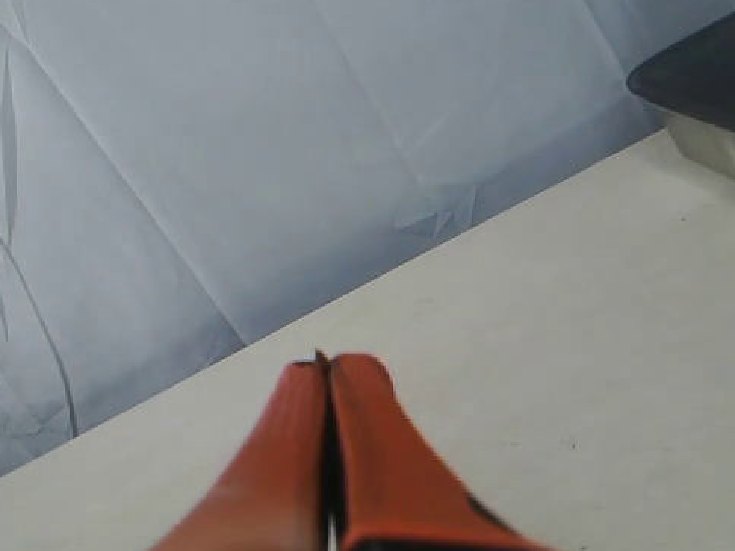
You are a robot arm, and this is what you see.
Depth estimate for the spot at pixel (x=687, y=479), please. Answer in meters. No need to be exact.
0.37 m
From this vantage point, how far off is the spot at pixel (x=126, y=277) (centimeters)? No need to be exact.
74 cm
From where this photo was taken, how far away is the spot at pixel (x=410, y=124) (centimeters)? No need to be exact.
70 cm
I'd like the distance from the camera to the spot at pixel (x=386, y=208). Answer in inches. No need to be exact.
29 in
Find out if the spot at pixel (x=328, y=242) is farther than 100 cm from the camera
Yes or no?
No
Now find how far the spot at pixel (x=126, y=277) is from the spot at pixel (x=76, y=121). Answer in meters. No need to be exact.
0.17 m
